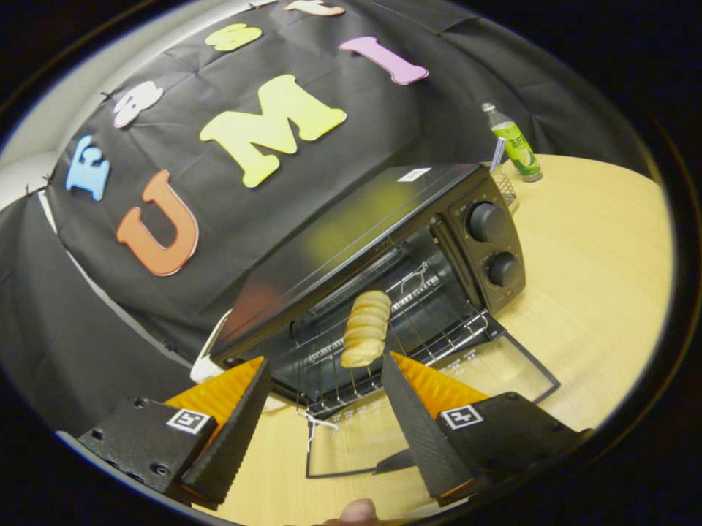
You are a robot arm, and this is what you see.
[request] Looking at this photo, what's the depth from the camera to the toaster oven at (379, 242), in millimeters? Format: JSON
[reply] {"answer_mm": 173}
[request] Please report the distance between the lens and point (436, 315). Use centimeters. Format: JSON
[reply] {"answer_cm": 26.6}
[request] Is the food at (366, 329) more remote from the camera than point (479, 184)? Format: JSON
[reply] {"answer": true}
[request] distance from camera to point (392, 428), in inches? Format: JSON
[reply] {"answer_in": 7.8}
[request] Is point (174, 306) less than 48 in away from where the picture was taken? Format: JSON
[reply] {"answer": true}
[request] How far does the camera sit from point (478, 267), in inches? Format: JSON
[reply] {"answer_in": 7.7}
